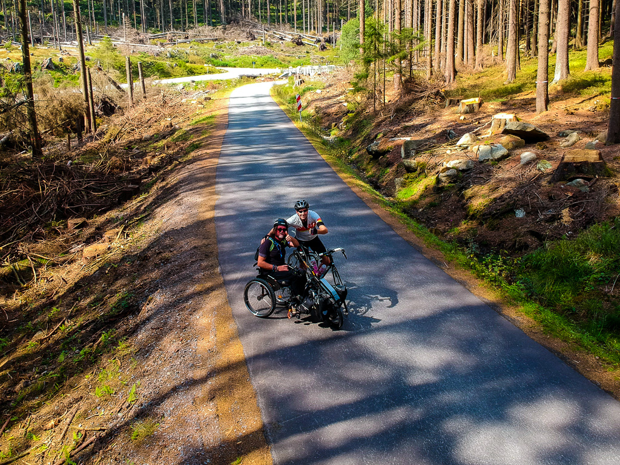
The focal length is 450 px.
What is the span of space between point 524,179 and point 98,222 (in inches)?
517

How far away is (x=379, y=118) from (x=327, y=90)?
14933mm

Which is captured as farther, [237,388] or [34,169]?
[34,169]

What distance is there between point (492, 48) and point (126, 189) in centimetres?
3659

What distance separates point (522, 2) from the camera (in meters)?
39.4

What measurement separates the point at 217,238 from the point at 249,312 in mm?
3512

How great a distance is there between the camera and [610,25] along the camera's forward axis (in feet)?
132

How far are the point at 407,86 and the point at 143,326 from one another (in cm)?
2130

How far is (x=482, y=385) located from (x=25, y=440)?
6.75 m

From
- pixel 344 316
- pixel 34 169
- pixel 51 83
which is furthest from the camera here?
pixel 51 83

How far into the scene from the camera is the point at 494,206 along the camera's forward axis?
460 inches

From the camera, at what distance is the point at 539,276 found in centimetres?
888

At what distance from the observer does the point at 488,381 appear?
5.93 m

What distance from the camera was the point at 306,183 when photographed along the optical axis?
575 inches

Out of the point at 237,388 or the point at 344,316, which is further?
the point at 344,316

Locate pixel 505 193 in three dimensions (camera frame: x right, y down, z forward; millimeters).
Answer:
(5175, -1032, 11836)

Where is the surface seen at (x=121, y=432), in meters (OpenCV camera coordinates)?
(-2.44, 2.58, 5.79)

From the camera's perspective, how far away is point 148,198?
1597 centimetres

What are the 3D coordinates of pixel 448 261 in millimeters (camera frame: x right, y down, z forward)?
(2910, 618, 9422)

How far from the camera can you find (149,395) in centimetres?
625

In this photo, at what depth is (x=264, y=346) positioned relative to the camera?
6.83 meters

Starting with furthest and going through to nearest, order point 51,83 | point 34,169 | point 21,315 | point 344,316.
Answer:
point 51,83, point 34,169, point 21,315, point 344,316

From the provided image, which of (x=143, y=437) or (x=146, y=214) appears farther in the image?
(x=146, y=214)
